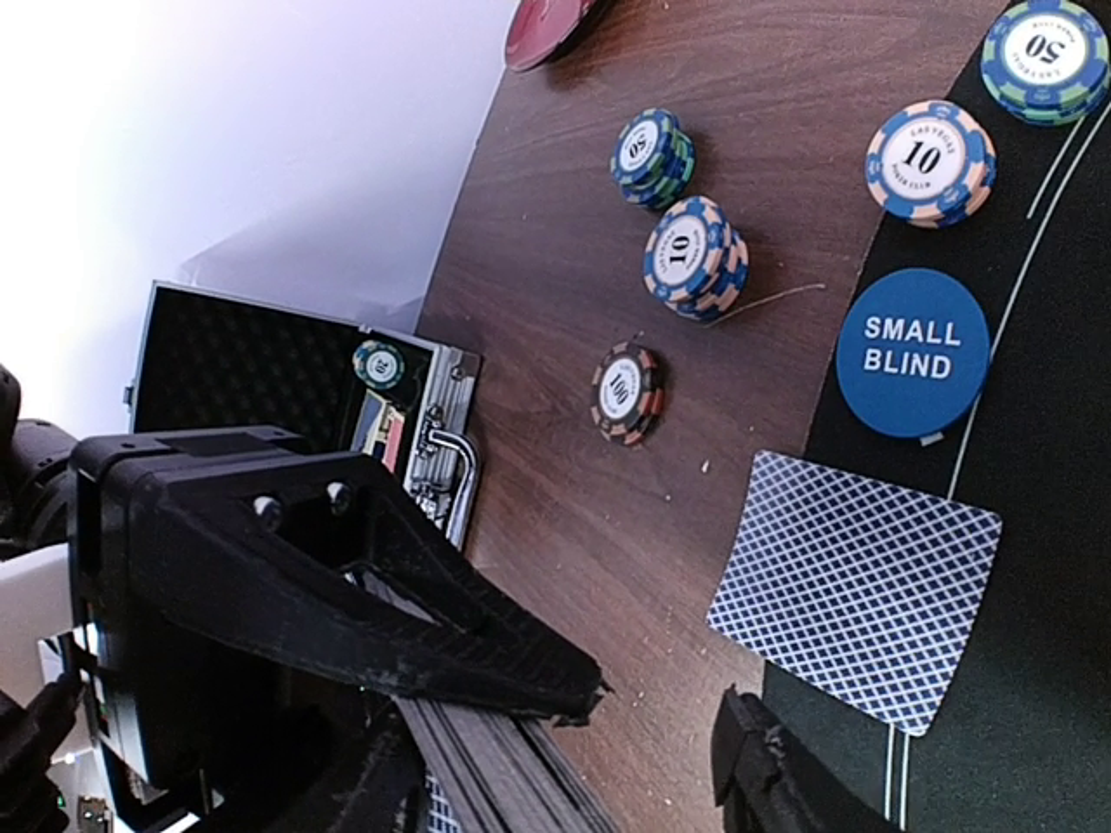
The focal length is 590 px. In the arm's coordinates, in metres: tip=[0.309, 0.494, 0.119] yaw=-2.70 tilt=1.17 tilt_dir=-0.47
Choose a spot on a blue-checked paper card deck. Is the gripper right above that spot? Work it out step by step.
Blue-checked paper card deck: pixel (854, 582)
Spot straight below the gripper: (573, 727)
Gap right in the image ≈ 0.004 m
Gap up in the image ≈ 0.027 m
Image right, in the arm's axes = (cos(yaw), sin(yaw)) = (cos(-2.70), sin(-2.70)) = (-0.904, -0.427)
Image up, in the arm's axes = (-sin(yaw), cos(yaw)) = (0.427, -0.904)
Move = gap right * image right + gap up * image up = 0.004 * (-0.904, -0.427) + 0.027 * (0.427, -0.904) = (0.008, -0.026) m
Target = tip + move = (0.309, 0.494) + (0.008, -0.026) = (0.317, 0.468) m
Length of the move = sqrt(0.008^2 + (-0.026)^2) = 0.027 m
Lined up (within 0.02 m)? 0.027 >= 0.02, so no
